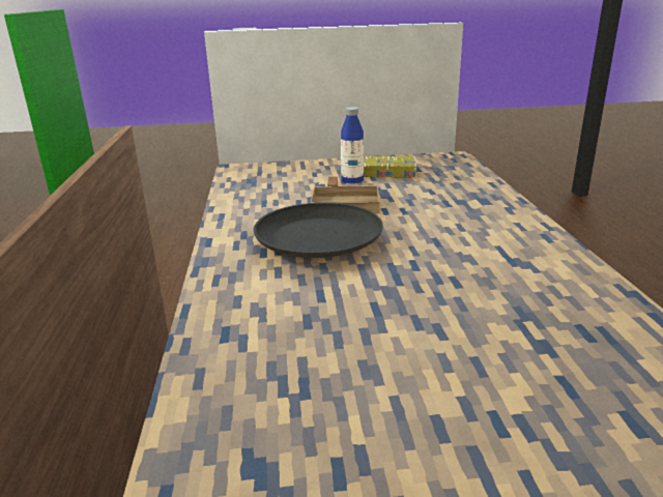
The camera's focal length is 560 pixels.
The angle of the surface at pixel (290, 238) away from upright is 90 degrees.
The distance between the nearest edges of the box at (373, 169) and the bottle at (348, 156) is 0.8 centimetres.
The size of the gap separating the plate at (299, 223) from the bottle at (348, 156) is 20.6 centimetres.
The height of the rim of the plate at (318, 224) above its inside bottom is 2.2 centimetres.
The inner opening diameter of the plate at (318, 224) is 22.8 centimetres.
